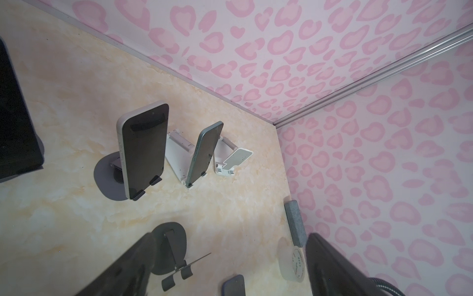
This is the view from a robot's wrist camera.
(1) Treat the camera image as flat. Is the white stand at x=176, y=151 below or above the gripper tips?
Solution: Above
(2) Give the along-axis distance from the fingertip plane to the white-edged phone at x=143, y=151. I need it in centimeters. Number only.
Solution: 13.5
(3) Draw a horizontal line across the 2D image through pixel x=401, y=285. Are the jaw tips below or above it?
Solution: Above
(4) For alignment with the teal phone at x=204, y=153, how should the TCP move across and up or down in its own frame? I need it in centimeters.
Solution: left 5.5; down 7.9
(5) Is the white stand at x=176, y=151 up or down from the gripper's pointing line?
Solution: down
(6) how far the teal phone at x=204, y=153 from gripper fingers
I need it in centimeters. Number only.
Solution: 25.9
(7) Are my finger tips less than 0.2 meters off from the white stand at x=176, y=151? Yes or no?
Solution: No
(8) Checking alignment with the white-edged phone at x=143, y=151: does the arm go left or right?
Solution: left
